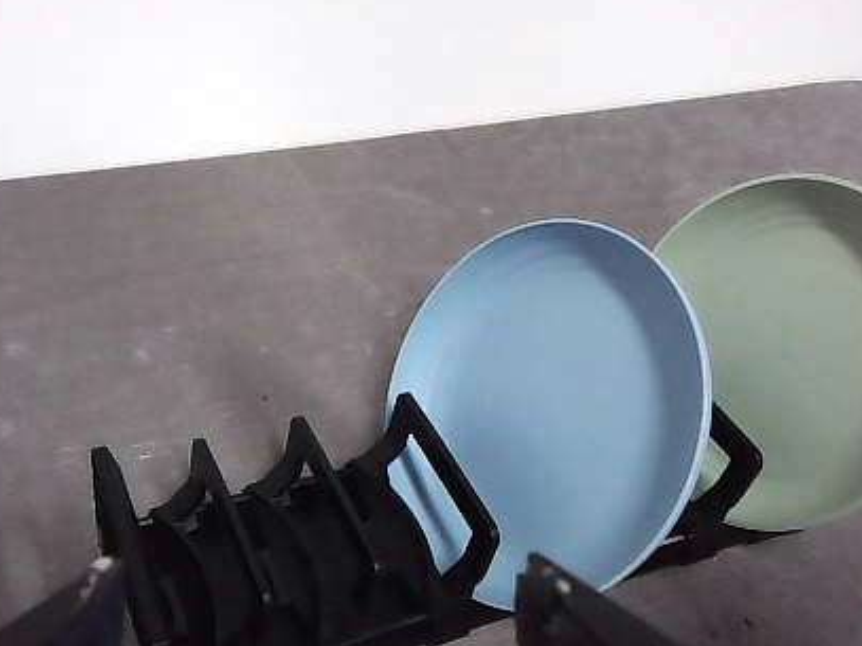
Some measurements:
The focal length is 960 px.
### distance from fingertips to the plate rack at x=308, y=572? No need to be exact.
Approx. 38 centimeters.

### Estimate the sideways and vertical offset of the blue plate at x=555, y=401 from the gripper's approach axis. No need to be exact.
12 centimeters to the right and 11 centimeters down.

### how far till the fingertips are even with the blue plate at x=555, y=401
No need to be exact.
Approx. 36 centimeters.

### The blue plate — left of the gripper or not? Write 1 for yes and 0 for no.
0

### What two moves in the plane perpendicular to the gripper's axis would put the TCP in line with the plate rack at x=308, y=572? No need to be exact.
1 centimeter to the left and 20 centimeters down.

